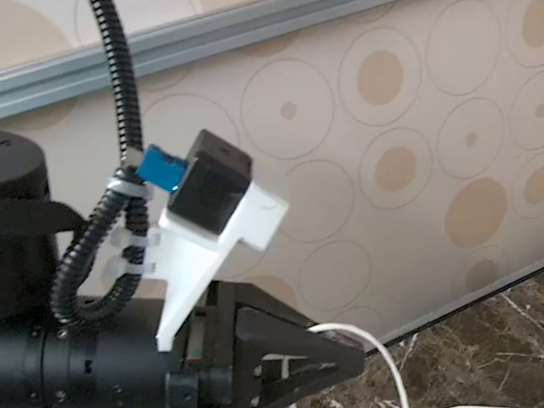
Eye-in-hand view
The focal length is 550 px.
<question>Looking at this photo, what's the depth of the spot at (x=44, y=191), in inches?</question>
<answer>About 11.0 in from the camera.</answer>
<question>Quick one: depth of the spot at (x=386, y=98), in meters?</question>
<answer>Looks like 0.660 m.</answer>
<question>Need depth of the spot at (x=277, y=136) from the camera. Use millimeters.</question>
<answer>That's 650 mm.</answer>
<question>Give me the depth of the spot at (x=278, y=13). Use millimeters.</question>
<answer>It's roughly 573 mm from the lens.</answer>
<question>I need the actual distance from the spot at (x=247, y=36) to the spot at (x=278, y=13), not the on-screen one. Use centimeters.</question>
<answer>I get 3.8 cm.</answer>
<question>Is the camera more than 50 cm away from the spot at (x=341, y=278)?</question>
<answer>Yes.</answer>
